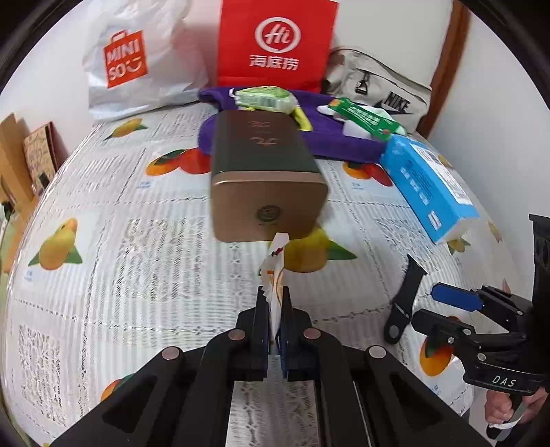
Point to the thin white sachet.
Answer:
(273, 272)

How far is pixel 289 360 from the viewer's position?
65mm

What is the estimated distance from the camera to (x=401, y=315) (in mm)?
146

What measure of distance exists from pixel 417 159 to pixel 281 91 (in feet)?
0.679

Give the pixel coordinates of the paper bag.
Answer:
[275,45]

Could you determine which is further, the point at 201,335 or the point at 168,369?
the point at 201,335

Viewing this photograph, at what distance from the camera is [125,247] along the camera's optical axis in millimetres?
148

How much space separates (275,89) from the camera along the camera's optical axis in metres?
0.240

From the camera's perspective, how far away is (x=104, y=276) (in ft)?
0.424

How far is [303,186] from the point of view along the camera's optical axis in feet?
0.438

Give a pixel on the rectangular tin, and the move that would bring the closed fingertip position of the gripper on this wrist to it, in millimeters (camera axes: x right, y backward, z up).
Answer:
(265, 175), offset (-4, 3, 74)

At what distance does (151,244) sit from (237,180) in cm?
9.3

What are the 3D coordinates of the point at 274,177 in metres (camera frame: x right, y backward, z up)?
(0.002, -0.127, 0.038)

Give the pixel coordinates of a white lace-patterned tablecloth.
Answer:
[120,268]

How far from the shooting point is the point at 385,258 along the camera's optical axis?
18.1cm

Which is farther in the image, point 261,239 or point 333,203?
point 333,203

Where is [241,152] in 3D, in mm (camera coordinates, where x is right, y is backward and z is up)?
(-21, -138, 60)

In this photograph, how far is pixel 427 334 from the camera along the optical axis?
0.380 feet

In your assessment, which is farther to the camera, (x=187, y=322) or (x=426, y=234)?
(x=426, y=234)

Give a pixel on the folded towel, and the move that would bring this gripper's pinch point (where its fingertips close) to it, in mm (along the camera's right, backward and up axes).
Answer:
[344, 141], offset (94, -110, 160)

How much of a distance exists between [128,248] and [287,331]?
0.485ft

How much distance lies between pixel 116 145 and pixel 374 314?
1.259 ft
